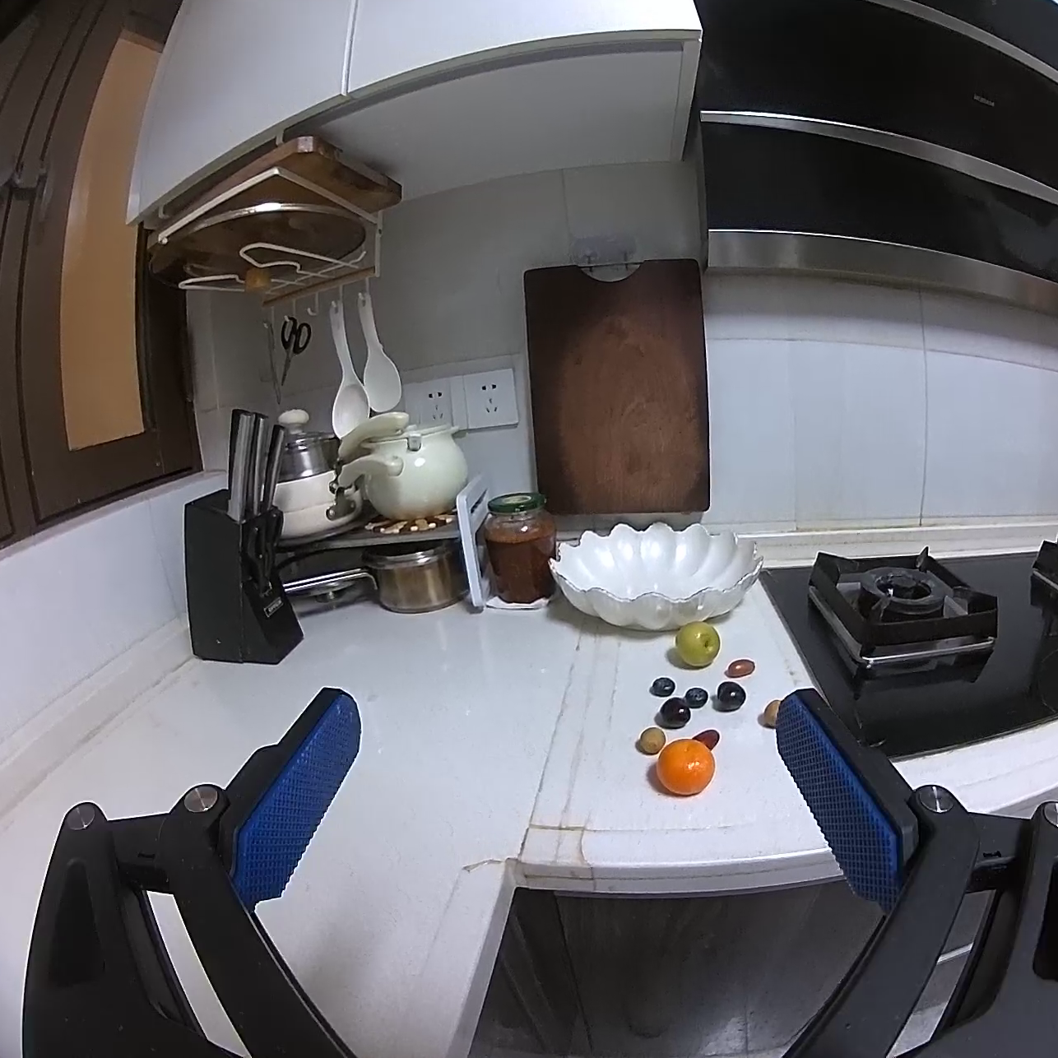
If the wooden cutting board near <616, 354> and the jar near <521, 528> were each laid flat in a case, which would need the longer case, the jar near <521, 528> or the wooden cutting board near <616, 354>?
the wooden cutting board
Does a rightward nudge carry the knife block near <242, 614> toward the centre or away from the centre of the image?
toward the centre
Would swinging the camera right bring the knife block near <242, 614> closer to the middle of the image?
no
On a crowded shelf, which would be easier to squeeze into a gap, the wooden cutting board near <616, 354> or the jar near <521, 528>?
the jar
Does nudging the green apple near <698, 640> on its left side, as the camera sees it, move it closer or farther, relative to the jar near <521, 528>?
farther
